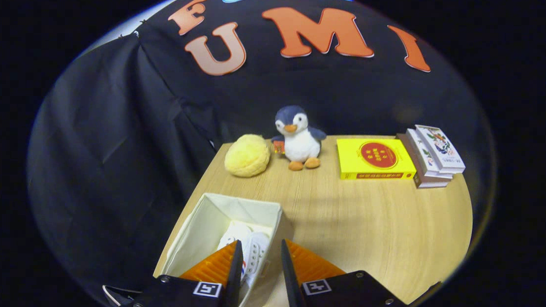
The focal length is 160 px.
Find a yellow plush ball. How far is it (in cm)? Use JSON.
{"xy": [247, 155], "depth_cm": 49.7}
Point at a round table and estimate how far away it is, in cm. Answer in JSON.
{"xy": [372, 224], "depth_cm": 31.1}
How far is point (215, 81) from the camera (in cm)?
64.7
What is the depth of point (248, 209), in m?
0.33
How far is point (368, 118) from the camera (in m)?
0.52
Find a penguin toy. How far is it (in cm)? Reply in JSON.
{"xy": [297, 137], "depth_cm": 46.0}
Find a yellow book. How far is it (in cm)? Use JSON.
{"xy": [374, 159], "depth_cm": 39.9}
